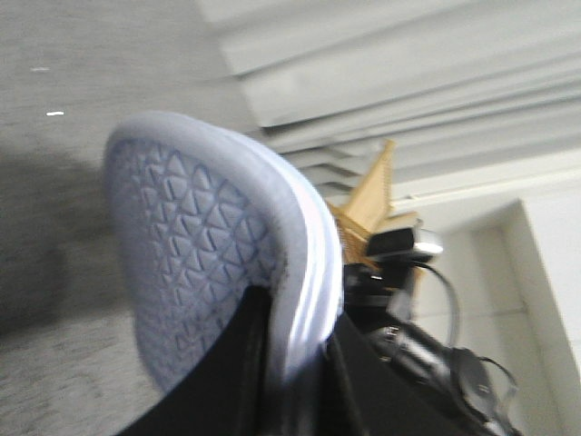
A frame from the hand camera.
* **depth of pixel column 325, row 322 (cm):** 9.3
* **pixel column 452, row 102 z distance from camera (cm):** 98.2
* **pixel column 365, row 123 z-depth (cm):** 102.3
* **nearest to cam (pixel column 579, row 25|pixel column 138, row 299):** pixel column 138, row 299
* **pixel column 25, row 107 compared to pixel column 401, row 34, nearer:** pixel column 25, row 107
